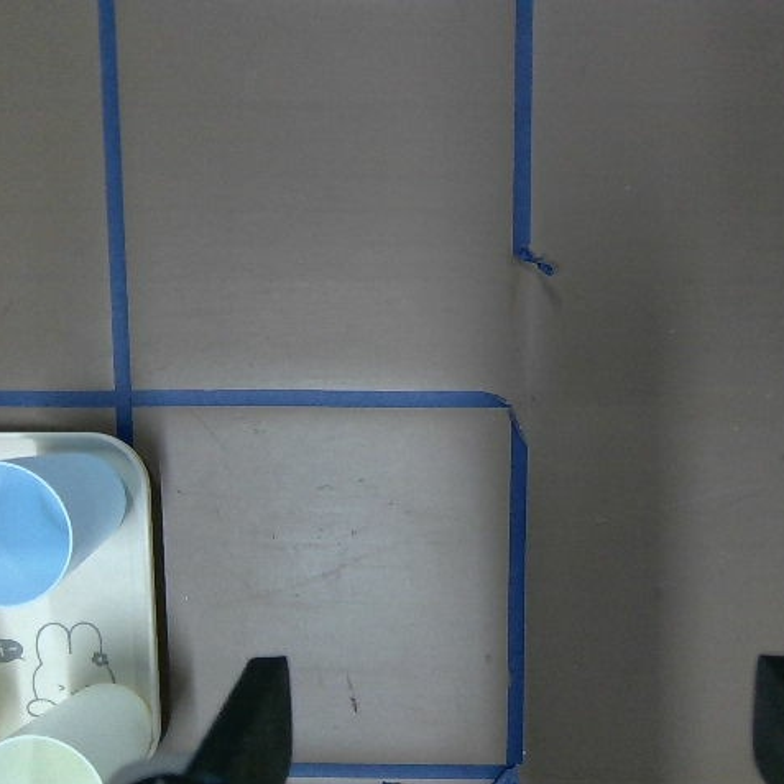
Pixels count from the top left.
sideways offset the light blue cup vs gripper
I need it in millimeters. left 276 mm
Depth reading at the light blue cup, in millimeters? around 446 mm
